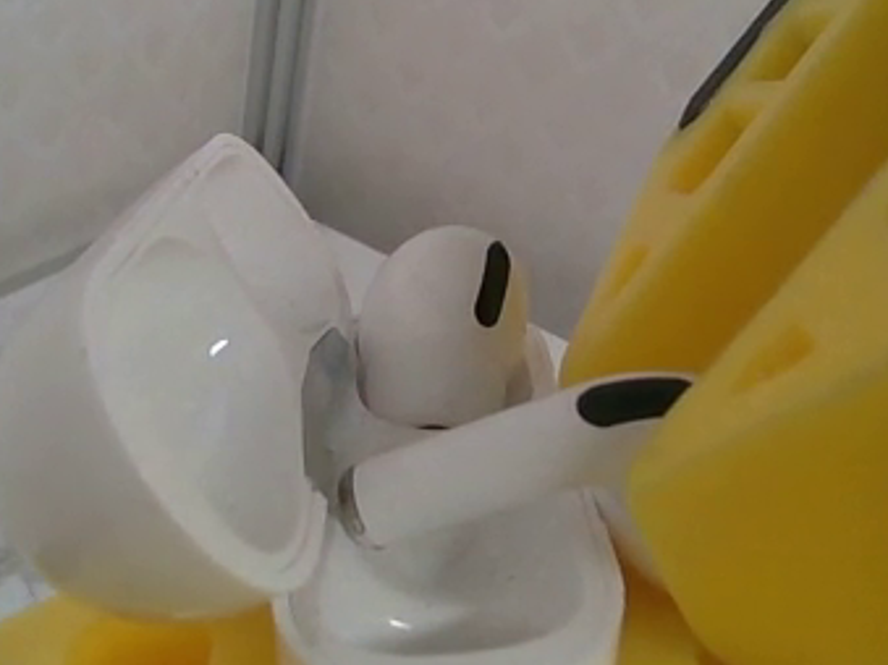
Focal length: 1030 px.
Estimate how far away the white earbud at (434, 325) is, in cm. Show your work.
Physical size ≈ 1.5 cm
Edges: (357, 325), (525, 325)
Apparent size = 525 - 357 = 168 px
Distance = focal length × physical size / apparent size = 1030 × 1.5 / 168 = 9.2 cm
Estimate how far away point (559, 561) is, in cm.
6.6
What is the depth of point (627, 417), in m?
0.07
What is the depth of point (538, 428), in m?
0.07
